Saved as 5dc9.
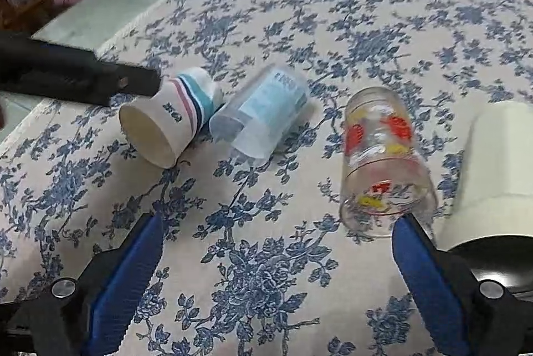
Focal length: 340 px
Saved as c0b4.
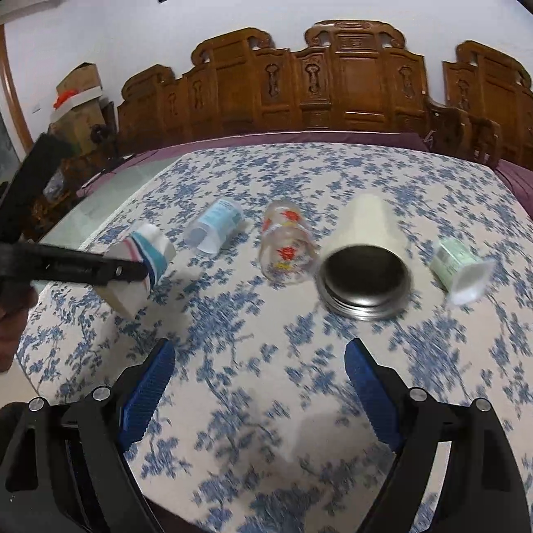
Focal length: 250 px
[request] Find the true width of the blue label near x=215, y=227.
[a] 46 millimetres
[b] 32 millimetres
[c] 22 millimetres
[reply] [a] 46 millimetres
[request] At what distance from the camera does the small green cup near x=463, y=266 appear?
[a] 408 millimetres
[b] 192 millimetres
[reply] [b] 192 millimetres
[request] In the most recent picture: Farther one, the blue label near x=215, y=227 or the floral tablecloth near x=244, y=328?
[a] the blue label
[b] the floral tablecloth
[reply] [a] the blue label
